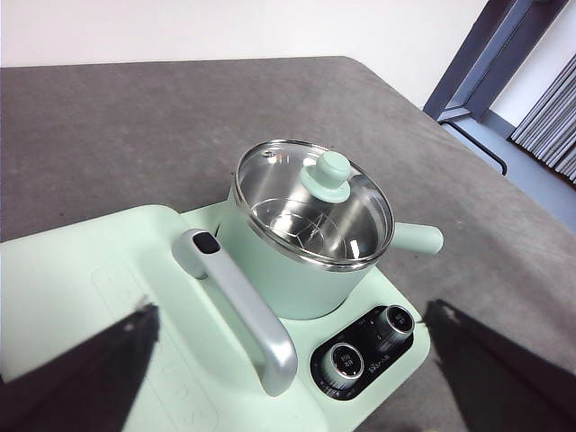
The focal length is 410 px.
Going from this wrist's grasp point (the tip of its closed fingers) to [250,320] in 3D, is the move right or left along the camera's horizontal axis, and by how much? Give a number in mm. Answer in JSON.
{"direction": "left", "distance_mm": 32}

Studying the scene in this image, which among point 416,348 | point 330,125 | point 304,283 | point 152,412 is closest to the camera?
point 152,412

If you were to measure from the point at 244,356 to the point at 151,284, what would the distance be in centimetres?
9.2

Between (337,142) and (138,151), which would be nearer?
(138,151)

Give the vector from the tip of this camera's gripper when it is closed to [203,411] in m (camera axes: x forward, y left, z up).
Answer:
(0.148, 0.061, -0.099)

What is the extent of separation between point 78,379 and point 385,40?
3.964 ft

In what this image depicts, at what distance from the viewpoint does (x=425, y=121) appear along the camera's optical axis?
0.956 m

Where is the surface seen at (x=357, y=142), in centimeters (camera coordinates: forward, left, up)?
(77.6, -11.9, 14.0)

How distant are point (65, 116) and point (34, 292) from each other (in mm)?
344

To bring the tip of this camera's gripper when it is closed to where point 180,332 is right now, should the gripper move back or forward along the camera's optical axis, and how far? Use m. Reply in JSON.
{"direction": "forward", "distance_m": 0.180}

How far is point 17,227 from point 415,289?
46.9 cm

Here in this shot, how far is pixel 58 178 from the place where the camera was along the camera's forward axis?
0.471m

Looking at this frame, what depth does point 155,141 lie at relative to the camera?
57.7 cm

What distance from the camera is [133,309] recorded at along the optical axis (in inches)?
11.94

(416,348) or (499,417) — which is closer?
(499,417)

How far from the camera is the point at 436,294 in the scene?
0.558 meters

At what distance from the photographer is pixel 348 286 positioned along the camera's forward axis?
0.365 m

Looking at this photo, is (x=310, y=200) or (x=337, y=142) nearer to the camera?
(x=310, y=200)

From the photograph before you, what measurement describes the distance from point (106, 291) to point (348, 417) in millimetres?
215

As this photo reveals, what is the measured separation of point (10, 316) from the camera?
0.271 metres

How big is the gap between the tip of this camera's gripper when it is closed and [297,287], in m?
0.226

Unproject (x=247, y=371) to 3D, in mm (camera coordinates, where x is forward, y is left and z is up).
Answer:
(299, 34, -113)

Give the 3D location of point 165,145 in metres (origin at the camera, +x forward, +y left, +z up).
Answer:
(0.578, 0.183, 0.100)

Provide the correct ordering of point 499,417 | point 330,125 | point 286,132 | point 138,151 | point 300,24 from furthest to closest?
1. point 300,24
2. point 330,125
3. point 286,132
4. point 138,151
5. point 499,417

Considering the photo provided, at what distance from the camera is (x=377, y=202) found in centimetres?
41.4

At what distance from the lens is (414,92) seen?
4.737 feet

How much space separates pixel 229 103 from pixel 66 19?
26.2 centimetres
